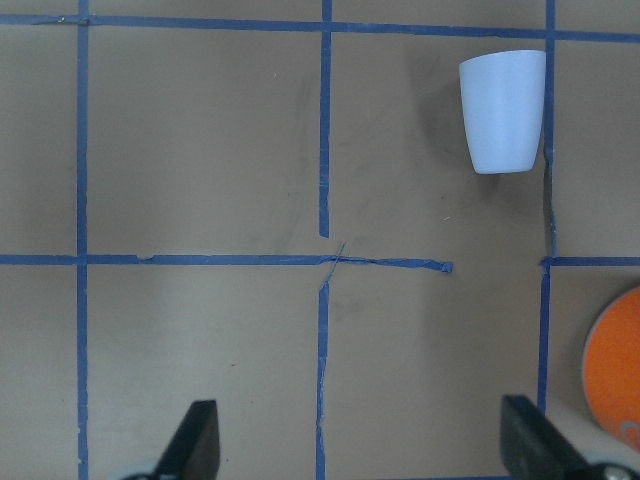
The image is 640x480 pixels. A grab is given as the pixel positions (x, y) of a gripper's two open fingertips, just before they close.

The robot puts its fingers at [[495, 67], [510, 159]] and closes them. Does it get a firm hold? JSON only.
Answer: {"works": false, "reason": "too_narrow"}

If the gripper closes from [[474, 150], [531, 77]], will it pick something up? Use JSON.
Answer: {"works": false, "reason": "finger_hits_object"}

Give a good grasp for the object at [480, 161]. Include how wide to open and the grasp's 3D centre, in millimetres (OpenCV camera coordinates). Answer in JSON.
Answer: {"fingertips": [[456, 121], [546, 115]], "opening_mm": 89, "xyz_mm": [175, -120, 450]}

